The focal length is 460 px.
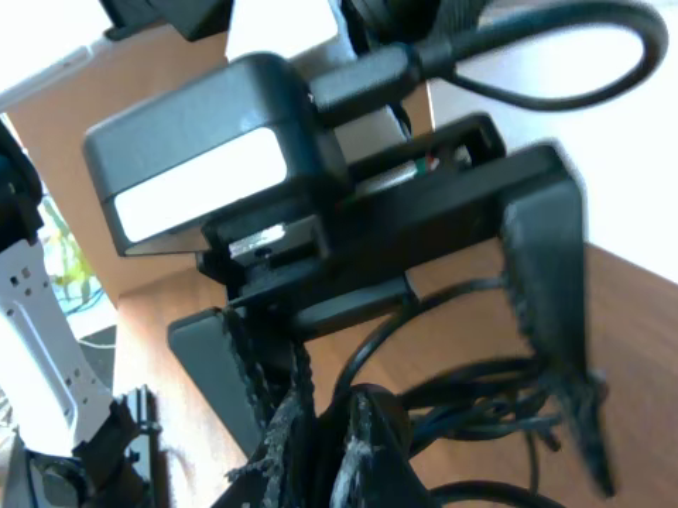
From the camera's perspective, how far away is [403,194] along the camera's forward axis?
12.9 cm

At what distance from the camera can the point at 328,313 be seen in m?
0.173

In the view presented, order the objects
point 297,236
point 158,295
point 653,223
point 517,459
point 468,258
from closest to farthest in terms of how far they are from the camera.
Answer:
point 297,236 → point 517,459 → point 653,223 → point 468,258 → point 158,295

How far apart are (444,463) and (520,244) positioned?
44.8 cm

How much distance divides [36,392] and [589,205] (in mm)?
788

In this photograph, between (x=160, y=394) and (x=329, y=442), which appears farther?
(x=160, y=394)

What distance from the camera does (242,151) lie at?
78 millimetres

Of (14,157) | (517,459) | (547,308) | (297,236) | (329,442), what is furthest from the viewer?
(517,459)

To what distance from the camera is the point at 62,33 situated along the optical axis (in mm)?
194

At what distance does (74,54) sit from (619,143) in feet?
2.299

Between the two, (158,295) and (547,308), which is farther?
(158,295)

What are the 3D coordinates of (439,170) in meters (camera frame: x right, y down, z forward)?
(0.028, -0.023, 0.128)

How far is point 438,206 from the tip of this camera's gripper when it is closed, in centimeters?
6.2

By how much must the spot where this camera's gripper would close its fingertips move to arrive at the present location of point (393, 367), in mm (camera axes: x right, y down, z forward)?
(76, 121, 536)

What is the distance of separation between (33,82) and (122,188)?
7.21 inches

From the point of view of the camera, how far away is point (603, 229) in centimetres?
74.5

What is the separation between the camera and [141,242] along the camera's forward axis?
3.38 inches

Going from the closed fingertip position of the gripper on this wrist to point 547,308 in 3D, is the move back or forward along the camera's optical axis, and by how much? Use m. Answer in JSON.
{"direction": "forward", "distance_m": 0.020}

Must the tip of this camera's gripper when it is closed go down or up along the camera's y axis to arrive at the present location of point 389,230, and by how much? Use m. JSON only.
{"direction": "up", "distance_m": 0.041}

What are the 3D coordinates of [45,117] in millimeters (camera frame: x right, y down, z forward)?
(-524, -243, 803)

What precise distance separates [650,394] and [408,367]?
0.276 meters

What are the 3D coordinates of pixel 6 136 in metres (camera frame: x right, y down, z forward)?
(-0.238, -0.084, 0.321)

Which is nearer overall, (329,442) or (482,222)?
(329,442)

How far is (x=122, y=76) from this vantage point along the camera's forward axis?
0.818 meters

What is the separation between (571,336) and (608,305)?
2.053ft

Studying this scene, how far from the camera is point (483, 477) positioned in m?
0.472

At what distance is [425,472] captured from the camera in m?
0.491
